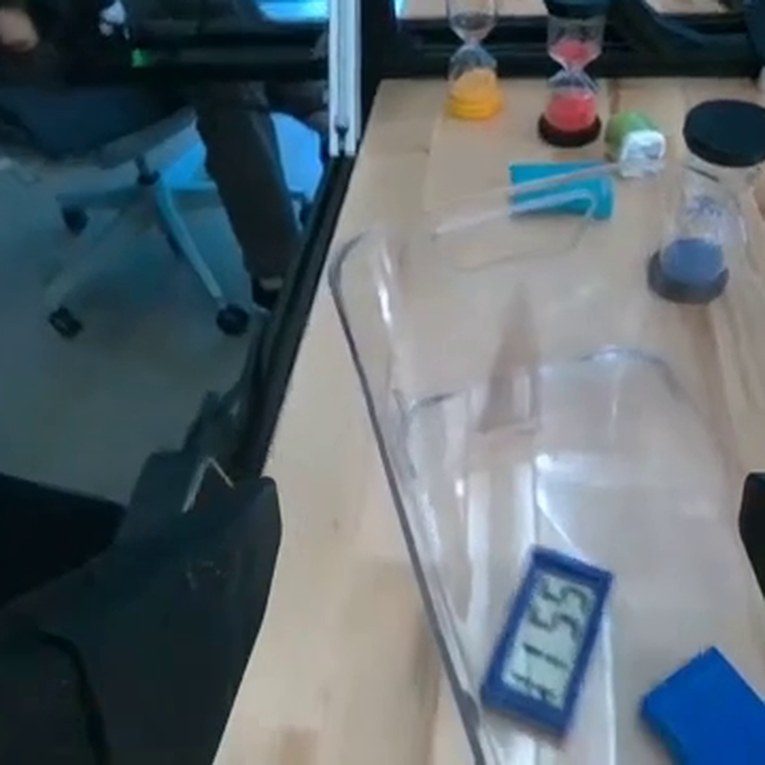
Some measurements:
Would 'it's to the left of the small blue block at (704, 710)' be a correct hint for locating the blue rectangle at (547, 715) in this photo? yes
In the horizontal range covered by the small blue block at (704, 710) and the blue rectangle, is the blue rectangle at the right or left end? left
